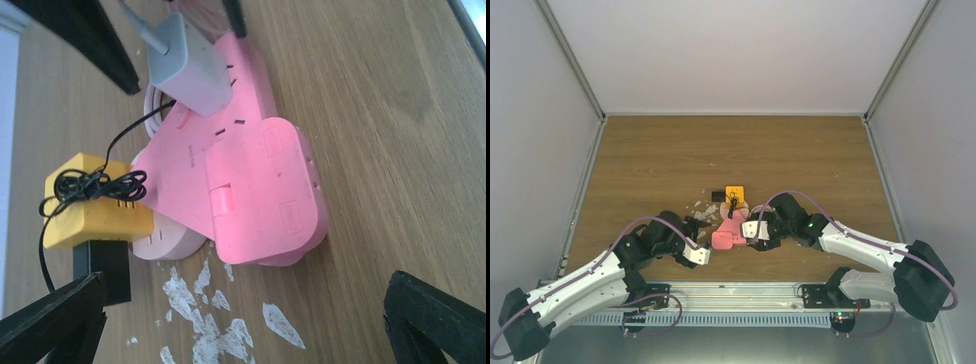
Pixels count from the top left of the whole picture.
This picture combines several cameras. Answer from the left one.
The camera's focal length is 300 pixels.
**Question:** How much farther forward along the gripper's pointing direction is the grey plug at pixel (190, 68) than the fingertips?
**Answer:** ~9.1 cm

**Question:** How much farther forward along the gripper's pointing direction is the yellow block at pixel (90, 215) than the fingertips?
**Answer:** ~10.1 cm

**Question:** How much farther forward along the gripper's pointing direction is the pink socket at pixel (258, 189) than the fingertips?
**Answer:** ~5.4 cm

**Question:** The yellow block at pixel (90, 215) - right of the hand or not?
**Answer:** no

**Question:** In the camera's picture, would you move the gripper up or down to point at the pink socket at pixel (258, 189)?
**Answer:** up

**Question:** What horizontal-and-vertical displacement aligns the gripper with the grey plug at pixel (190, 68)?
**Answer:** left: 2.7 cm, up: 6.0 cm

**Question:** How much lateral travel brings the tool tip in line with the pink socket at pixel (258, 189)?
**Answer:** right: 0.7 cm

